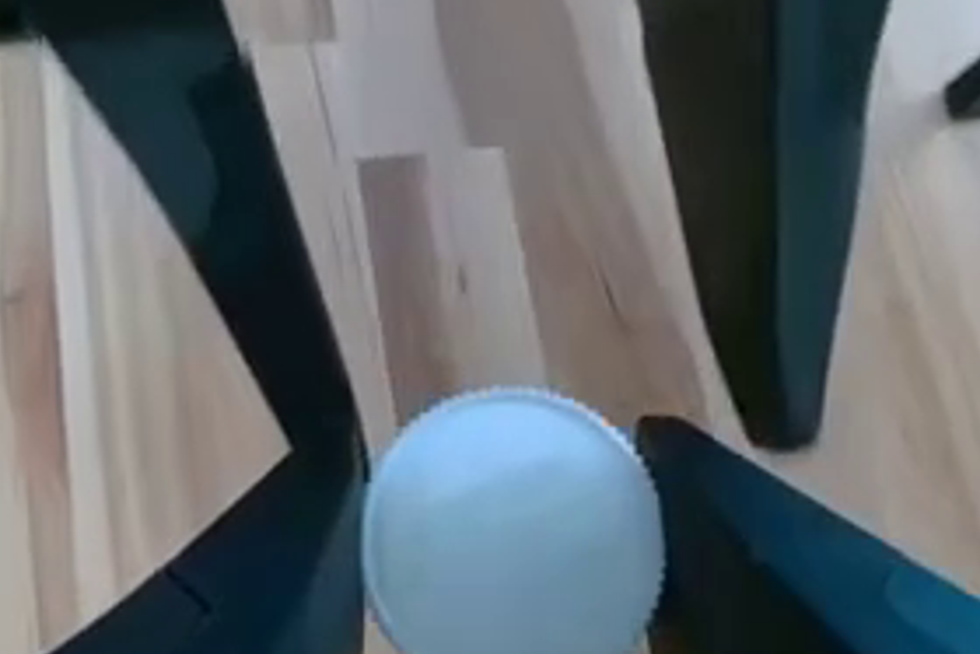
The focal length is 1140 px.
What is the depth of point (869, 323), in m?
0.335
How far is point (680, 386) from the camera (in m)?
0.322
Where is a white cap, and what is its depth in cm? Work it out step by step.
Position in the image: (512, 540)
Opposite edges: (372, 478), (650, 617)
Apparent span = √((650 - 372)² + (617 - 478)²) = 311 px
True span ≈ 2.5 cm
Depth = focal length · true span / apparent span = 1140 · 2.5 / 311 = 9.2 cm
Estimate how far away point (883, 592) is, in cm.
7.0
